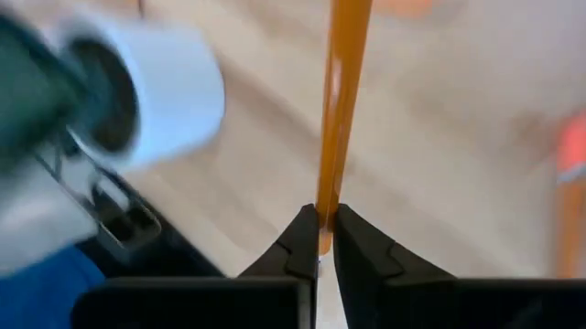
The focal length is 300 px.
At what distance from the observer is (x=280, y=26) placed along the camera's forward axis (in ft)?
0.64

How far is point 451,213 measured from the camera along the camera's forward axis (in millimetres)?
184

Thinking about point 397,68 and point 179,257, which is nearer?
point 397,68

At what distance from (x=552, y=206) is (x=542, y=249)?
0.03 metres

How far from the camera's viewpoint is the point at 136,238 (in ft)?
0.95

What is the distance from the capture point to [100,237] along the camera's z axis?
11.32 inches

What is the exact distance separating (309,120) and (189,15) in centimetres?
12.3

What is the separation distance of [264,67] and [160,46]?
0.226ft

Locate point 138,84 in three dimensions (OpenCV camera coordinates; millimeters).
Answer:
(-90, -47, 170)

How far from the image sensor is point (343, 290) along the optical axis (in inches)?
3.39

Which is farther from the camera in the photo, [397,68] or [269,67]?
[269,67]

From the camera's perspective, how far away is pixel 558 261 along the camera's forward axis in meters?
0.17

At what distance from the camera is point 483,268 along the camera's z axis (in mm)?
185

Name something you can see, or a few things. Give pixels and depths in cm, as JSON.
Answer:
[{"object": "orange pencil", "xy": [326, 219], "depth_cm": 9.9}]

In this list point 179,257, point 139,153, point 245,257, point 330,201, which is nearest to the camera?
point 330,201

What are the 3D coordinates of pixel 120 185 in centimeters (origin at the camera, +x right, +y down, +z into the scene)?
(-19.4, 2.2, 32.9)

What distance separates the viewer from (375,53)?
0.17 metres

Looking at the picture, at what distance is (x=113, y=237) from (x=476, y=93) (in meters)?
0.32
